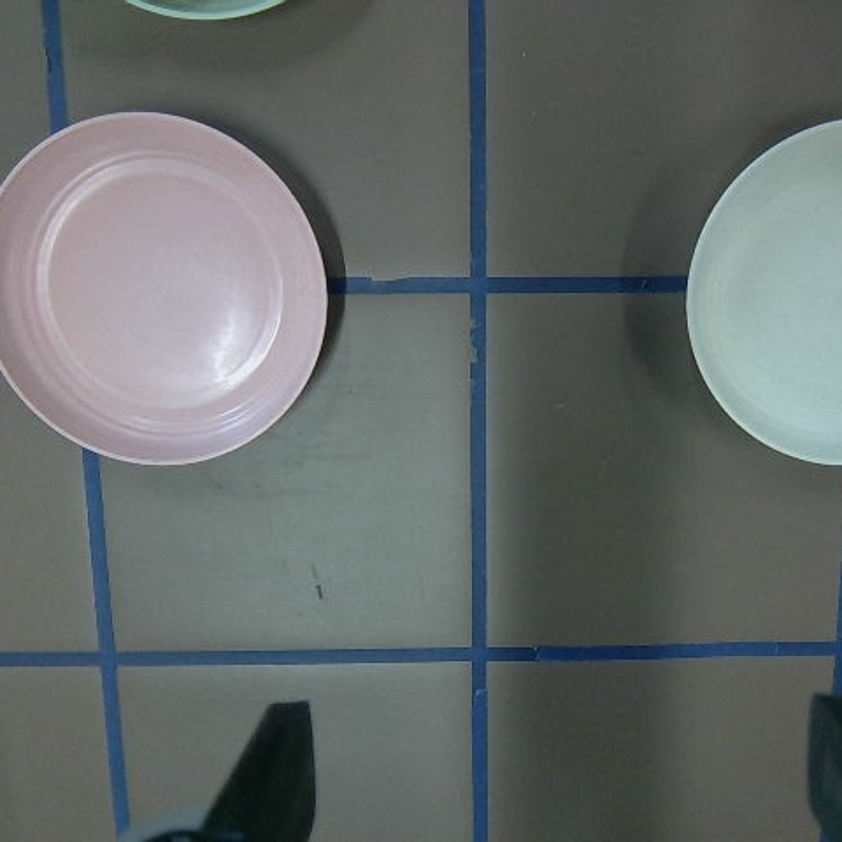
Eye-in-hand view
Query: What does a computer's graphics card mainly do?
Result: A graphics card mainly produces the images shown on the screen.
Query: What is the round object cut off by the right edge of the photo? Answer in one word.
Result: Plate
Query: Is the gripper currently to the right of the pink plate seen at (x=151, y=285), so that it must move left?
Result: Yes
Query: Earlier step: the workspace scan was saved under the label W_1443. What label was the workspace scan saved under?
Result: The workspace scan was saved under the label W_1443.
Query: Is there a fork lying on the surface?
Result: No, there is no fork on the surface.
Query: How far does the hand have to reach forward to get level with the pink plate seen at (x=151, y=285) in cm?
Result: 34.0
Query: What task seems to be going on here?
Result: The gripper seems to be picking up or arranging dishes on a surface marked with a tape grid.
